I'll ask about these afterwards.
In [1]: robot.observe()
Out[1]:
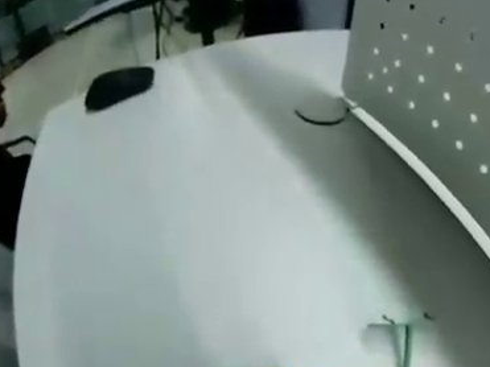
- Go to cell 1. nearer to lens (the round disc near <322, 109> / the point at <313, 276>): The point at <313, 276>
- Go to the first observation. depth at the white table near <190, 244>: 18 centimeters
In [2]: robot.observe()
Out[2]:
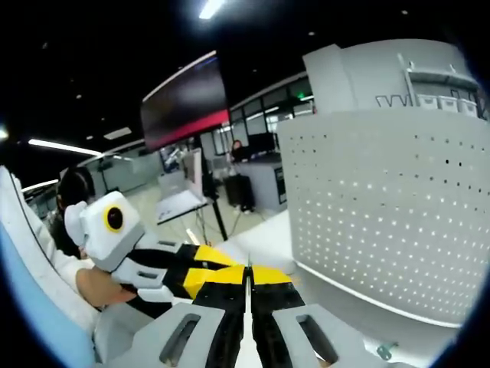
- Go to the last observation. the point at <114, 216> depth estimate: 12 centimeters
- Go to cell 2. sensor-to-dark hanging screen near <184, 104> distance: 61 centimeters
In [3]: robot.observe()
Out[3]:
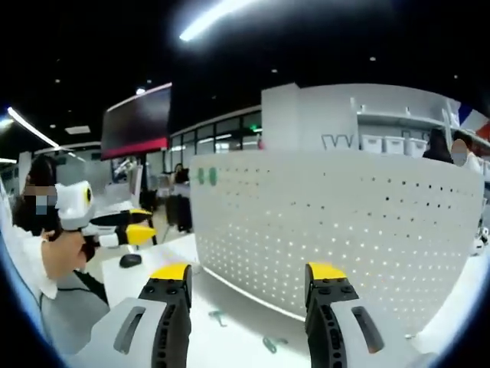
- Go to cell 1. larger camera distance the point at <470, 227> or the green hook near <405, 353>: The point at <470, 227>
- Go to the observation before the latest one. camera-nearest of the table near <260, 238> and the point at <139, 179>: The table near <260, 238>
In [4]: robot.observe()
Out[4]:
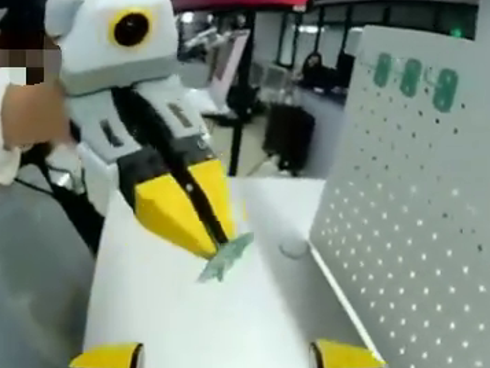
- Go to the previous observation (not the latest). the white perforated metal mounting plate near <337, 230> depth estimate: 22 centimeters
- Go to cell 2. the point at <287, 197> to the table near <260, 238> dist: 27 centimeters
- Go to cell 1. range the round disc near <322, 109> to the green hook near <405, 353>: 23 centimeters
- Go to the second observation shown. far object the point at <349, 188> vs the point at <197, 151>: The point at <197, 151>
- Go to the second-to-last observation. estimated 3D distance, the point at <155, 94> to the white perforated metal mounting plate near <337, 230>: 91 centimeters
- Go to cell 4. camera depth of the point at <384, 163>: 33 centimeters
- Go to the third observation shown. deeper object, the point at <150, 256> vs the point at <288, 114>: The point at <288, 114>
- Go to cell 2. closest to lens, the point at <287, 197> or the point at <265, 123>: The point at <287, 197>
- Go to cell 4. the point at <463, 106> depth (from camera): 21 centimeters
